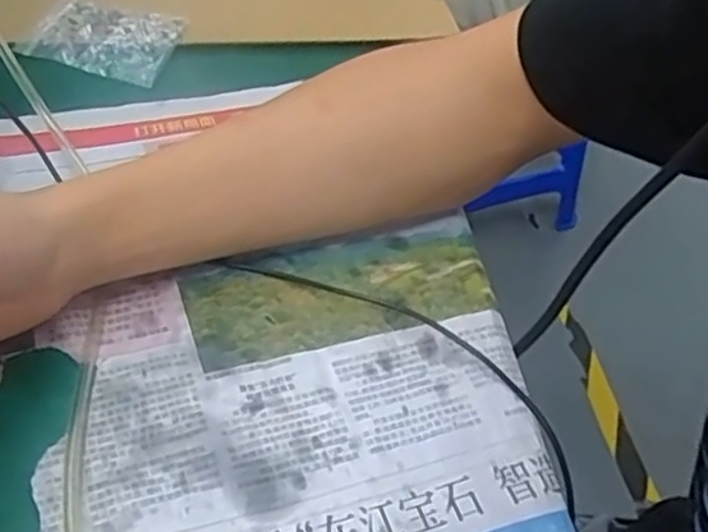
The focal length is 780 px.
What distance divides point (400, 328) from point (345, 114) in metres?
0.10

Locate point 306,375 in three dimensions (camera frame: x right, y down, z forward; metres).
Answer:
(-0.022, 0.048, 0.344)

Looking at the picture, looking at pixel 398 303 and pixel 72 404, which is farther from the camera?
pixel 398 303

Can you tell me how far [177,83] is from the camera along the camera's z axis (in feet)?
1.56

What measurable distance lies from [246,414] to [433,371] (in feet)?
0.28

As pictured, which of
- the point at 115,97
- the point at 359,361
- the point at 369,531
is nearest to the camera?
the point at 369,531

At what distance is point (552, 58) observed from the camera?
0.36 m

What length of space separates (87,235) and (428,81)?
17.7 cm

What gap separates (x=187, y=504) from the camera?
29.6 cm

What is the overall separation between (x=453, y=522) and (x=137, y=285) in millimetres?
174

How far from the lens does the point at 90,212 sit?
316mm

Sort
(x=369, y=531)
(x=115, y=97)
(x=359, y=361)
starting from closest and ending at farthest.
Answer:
(x=369, y=531), (x=359, y=361), (x=115, y=97)

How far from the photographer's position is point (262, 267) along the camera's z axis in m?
0.39

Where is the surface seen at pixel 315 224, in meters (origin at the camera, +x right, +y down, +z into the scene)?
(-0.020, -0.021, 0.380)

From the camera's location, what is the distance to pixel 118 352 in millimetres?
340

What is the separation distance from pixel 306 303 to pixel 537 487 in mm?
127

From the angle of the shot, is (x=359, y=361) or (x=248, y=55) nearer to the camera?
(x=359, y=361)

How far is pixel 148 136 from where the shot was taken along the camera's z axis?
1.445 ft

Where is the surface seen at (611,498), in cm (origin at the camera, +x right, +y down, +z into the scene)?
(36.0, 32.6, 116.3)

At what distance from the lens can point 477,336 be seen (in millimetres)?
373

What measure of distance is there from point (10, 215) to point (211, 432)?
0.388ft

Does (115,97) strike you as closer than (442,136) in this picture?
No

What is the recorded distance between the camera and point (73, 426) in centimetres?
31.4
